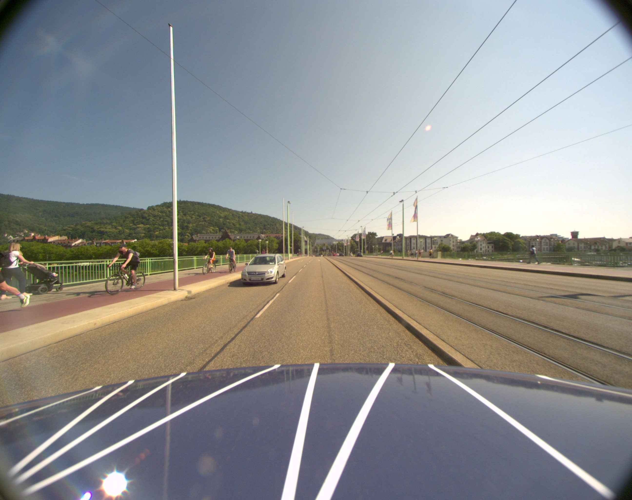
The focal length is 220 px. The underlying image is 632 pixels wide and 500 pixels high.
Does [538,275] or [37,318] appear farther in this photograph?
[538,275]

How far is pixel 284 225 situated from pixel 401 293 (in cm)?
2870

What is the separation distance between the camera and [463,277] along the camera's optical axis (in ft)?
38.7

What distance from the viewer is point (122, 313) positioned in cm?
575

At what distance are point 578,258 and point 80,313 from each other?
1129 inches

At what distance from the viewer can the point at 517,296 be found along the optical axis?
7152mm

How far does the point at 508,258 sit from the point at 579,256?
21.3 ft

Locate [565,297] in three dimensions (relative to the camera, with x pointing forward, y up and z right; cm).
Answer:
(683, -139, 764)

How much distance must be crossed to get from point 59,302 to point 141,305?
113 inches

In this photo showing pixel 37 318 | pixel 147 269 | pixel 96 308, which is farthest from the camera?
pixel 147 269

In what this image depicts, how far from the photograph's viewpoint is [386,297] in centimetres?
721

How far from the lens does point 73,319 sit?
5.24 meters

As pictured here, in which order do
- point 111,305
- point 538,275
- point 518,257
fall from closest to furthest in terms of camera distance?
point 111,305 → point 538,275 → point 518,257

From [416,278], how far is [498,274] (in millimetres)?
7325

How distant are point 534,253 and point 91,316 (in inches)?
1140

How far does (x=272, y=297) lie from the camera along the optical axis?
8.21m

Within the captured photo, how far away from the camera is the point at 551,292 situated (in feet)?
24.8

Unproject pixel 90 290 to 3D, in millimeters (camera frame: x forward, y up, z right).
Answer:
(9017, -1540, -9220)

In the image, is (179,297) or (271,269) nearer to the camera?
(179,297)

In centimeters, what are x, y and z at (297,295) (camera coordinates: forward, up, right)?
(851, -165, -76)

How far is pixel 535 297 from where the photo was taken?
6.91 m

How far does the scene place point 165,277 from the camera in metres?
13.3

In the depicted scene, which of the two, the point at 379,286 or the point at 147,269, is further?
the point at 147,269
